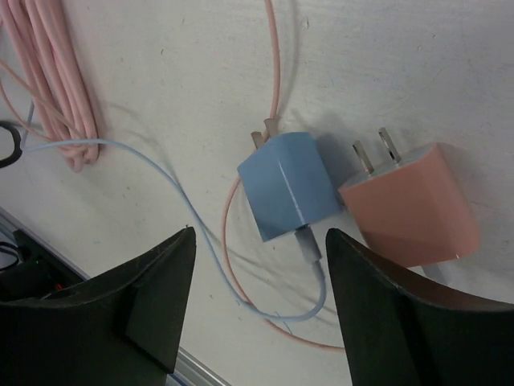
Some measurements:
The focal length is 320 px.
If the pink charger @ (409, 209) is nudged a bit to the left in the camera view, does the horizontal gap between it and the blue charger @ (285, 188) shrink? yes
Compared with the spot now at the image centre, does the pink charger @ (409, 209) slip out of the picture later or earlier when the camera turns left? earlier
